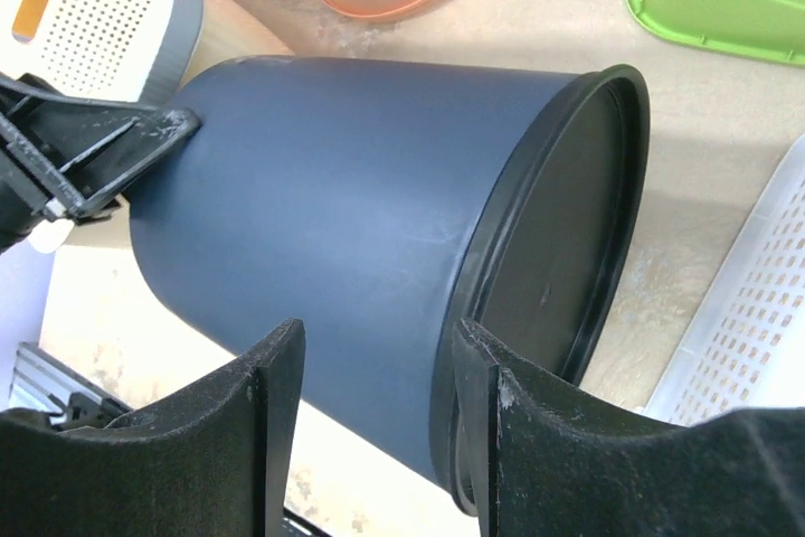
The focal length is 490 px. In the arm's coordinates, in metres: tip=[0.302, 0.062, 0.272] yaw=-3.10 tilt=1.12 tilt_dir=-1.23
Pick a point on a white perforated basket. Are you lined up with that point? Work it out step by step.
White perforated basket: at (759, 357)
Spot straight below the gripper: (426, 328)
Gap right in the image ≈ 0.114 m
Gap up in the image ≈ -0.014 m
Image right, in the arm's axes = (cos(yaw), sin(yaw)) = (cos(-3.10), sin(-3.10)) = (-0.999, -0.042)
Image up, in the arm's axes = (-sin(yaw), cos(yaw)) = (0.042, -0.999)
Move = gap right * image right + gap up * image up = 0.114 * (-0.999, -0.042) + (-0.014) * (0.042, -0.999) = (-0.114, 0.009) m
Goal = tip + move = (0.302, 0.062) + (-0.114, 0.009) = (0.188, 0.071) m
Distance to move = sqrt((-0.114)^2 + 0.009^2) = 0.114 m
Lined up (within 0.02 m)? 0.114 >= 0.02, so no
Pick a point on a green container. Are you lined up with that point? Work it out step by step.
Green container: at (776, 30)
Spot straight below the gripper: (426, 328)
Gap right in the image ≈ 0.146 m
Gap up in the image ≈ 0.185 m
Image right, in the arm's axes = (cos(yaw), sin(yaw)) = (cos(-3.10), sin(-3.10)) = (-0.999, -0.042)
Image up, in the arm's axes = (-sin(yaw), cos(yaw)) = (0.042, -0.999)
Move = gap right * image right + gap up * image up = 0.146 * (-0.999, -0.042) + 0.185 * (0.042, -0.999) = (-0.138, -0.191) m
Goal = tip + move = (0.302, 0.062) + (-0.138, -0.191) = (0.164, -0.129) m
Distance to move = sqrt((-0.138)^2 + (-0.191)^2) = 0.236 m
Lined up (within 0.02 m)? 0.236 >= 0.02, so no
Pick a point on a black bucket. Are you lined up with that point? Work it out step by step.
Black bucket: at (391, 198)
Spot straight below the gripper: (426, 328)
Gap right in the image ≈ -0.015 m
Gap up in the image ≈ 0.053 m
Image right, in the arm's axes = (cos(yaw), sin(yaw)) = (cos(-3.10), sin(-3.10)) = (-0.999, -0.042)
Image up, in the arm's axes = (-sin(yaw), cos(yaw)) = (0.042, -0.999)
Move = gap right * image right + gap up * image up = -0.015 * (-0.999, -0.042) + 0.053 * (0.042, -0.999) = (0.017, -0.052) m
Goal = tip + move = (0.302, 0.062) + (0.017, -0.052) = (0.319, 0.010) m
Distance to move = sqrt(0.017^2 + (-0.052)^2) = 0.055 m
Lined up (within 0.02 m)? 0.055 >= 0.02, so no
